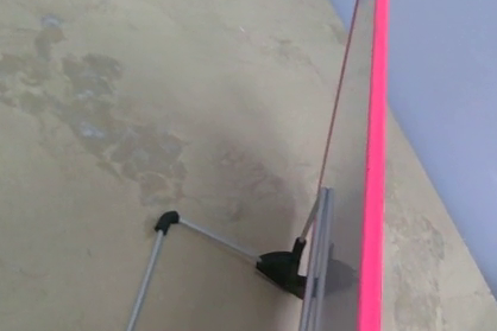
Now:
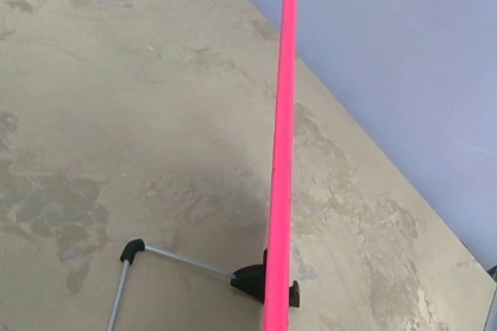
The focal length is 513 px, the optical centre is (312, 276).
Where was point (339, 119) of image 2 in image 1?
[392, 133]
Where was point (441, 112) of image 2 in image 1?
[488, 147]
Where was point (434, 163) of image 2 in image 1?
[471, 193]
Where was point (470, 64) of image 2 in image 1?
out of view
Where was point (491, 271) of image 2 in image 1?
out of view
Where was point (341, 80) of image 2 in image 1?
[400, 97]
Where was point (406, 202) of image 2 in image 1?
[438, 224]
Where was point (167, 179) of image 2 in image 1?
[239, 153]
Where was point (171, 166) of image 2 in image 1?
[245, 142]
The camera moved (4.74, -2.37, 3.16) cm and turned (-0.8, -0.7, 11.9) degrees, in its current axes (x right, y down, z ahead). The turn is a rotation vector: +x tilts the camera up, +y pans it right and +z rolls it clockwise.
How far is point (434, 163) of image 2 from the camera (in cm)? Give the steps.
Same point in image 1: (471, 193)
Lens distortion: small
With the camera's turn undone = (471, 193) rotated by (0.8, 0.7, -11.9) degrees = (457, 153)
Shift in x = 457 - 434 = 23 px
Pixels from centre = 457 - 312 = 145 px
Depth = (focal length * move right - pixels from centre * move ahead) / shift = (513 * 4.74 - 145 * 3.16) / 23 = (2431.62 - 458.2) / 23 = 1973.42 / 23 = 85.8 cm
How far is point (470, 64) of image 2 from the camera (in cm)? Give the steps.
Same point in image 1: out of view, so can't triangulate
Depth: about 75.5 cm
